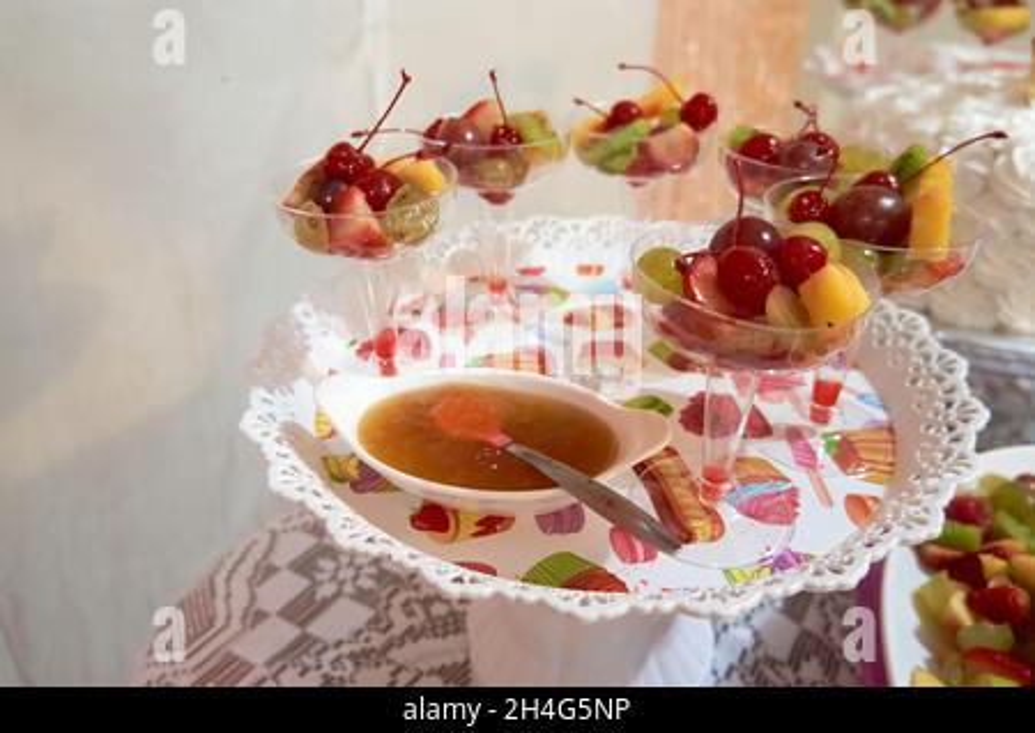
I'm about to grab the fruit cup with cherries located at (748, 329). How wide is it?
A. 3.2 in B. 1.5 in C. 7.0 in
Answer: A.
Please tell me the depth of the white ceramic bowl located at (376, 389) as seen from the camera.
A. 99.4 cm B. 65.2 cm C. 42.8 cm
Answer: B.
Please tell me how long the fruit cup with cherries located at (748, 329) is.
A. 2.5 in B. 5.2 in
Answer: B.
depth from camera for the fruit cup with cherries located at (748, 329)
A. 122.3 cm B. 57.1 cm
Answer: B.
